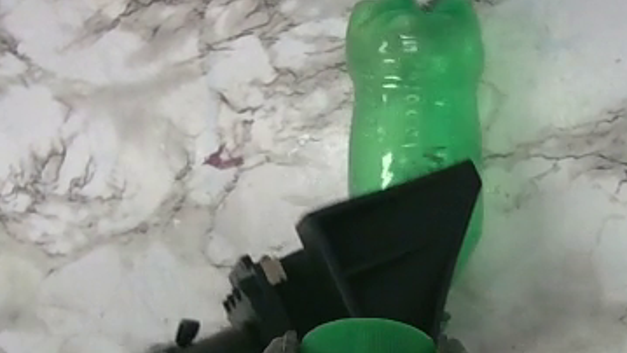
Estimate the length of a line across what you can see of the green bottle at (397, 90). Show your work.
Physical size ≈ 5.3 cm
Edges: (354, 92), (475, 89)
Size in pixels = sqrt((475 - 354)^2 + (92 - 89)^2) = 121 px
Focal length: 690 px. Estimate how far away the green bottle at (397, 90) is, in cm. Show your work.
Depth = focal length * physical size / size in pixels = 690 * 5.3 / 121 = 30.2 cm
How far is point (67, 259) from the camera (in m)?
0.454
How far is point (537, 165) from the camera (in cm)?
32.2
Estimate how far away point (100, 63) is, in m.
0.423
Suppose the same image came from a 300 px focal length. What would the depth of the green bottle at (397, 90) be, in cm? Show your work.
Depth = focal length * physical size / size in pixels = 300 * 5.3 / 121 = 13.1 cm
